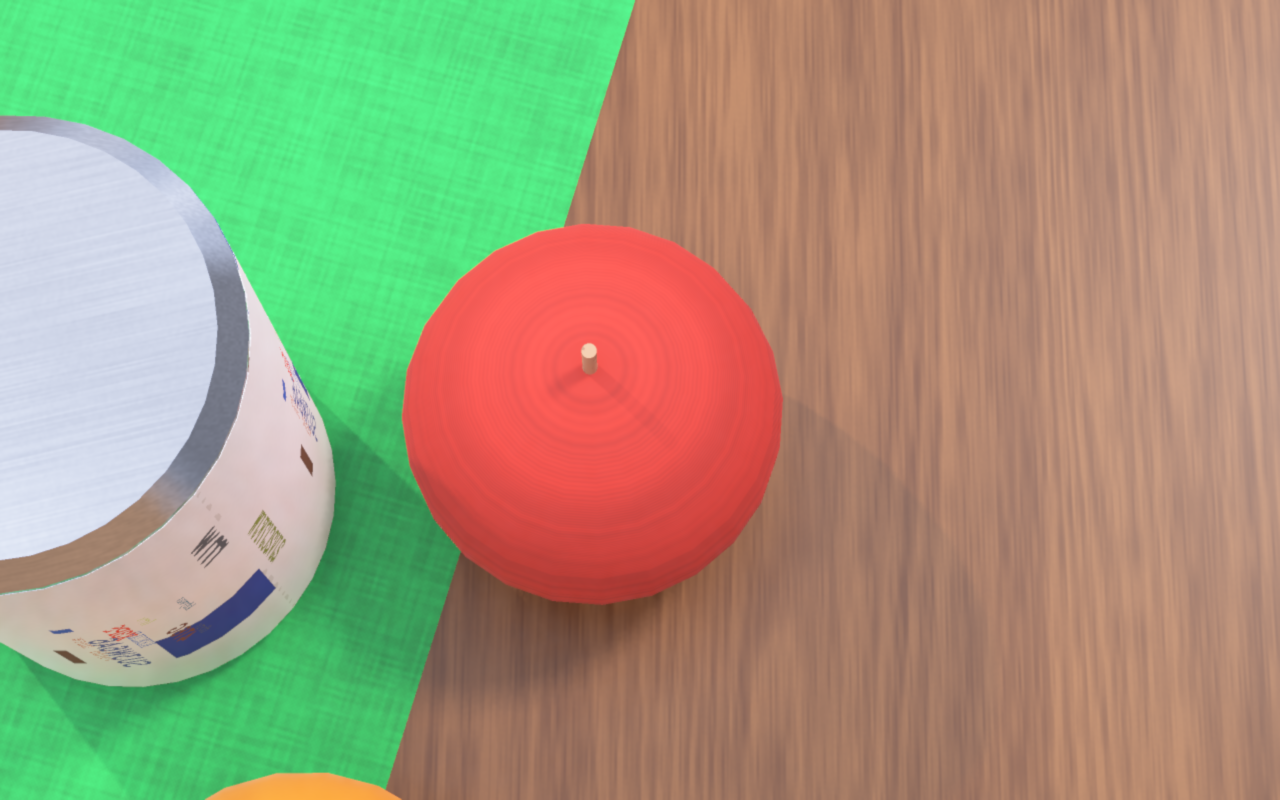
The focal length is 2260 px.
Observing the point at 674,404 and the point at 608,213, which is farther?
the point at 608,213

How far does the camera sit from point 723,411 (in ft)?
1.263

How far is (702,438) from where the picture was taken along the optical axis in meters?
0.382

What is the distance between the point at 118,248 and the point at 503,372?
0.241ft

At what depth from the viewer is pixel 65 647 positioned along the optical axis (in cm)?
37.6

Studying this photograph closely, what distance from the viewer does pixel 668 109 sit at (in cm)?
45.9

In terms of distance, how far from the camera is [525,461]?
0.380 m

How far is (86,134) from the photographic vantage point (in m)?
0.342

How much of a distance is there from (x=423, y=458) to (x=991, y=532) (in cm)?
11.5

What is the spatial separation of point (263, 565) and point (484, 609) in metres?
0.057

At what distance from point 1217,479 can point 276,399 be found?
0.188m

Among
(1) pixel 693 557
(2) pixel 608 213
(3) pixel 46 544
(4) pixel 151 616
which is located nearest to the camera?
(3) pixel 46 544

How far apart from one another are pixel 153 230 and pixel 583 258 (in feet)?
0.271

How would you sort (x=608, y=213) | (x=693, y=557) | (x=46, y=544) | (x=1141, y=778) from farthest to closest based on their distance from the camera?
(x=608, y=213)
(x=1141, y=778)
(x=693, y=557)
(x=46, y=544)

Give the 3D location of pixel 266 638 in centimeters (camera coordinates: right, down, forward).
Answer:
(-7.1, 4.6, 43.1)

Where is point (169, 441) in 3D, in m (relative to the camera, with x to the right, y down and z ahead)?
(-0.068, 0.006, 0.328)

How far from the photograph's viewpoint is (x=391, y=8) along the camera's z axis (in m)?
0.464

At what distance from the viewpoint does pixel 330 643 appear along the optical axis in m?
0.431

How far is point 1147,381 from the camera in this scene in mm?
445

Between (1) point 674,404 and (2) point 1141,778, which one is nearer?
(1) point 674,404

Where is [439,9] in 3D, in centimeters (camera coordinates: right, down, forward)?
(-4.1, -8.0, 46.4)
